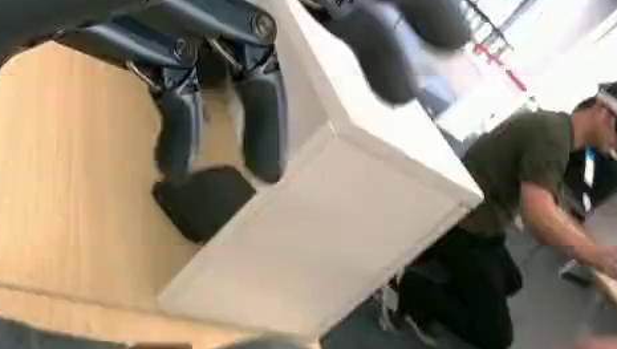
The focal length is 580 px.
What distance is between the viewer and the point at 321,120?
0.443 meters

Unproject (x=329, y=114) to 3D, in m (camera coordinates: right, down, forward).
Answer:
(0.017, -0.046, 0.439)

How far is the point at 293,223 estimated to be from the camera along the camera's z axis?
49.7 cm

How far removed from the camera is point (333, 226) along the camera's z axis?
0.512 m

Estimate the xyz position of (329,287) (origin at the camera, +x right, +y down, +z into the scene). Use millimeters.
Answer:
(21, 108, 570)

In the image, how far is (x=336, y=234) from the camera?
520 mm

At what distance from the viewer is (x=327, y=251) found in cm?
53.3

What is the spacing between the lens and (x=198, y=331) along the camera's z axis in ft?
1.774

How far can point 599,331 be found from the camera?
7.375 ft

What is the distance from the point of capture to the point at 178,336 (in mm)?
521

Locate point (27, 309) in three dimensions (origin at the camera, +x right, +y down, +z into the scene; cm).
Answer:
(-20.4, 9.7, 43.4)

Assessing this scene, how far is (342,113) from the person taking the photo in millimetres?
438
